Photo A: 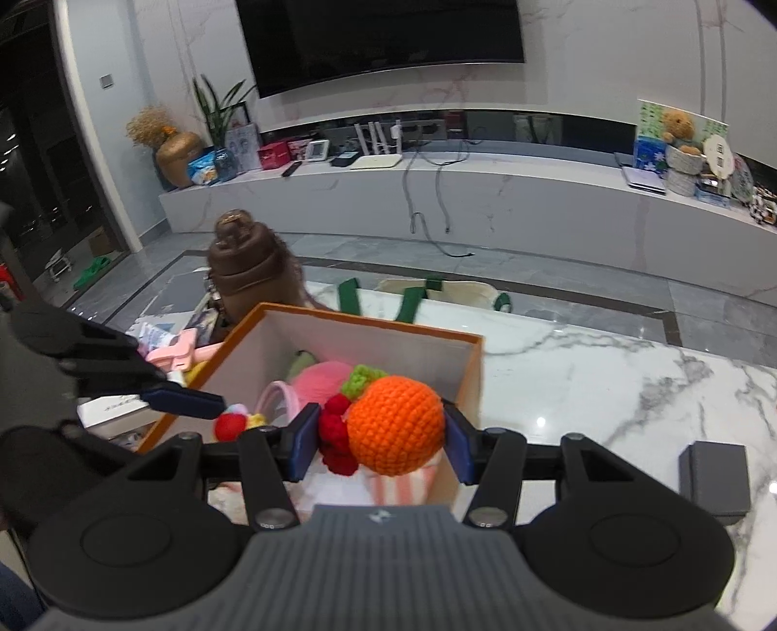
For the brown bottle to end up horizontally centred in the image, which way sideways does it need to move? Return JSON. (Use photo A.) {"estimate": "right"}
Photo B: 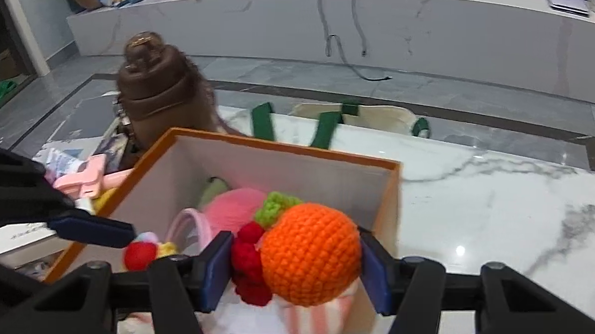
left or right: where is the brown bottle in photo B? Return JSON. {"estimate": "left"}
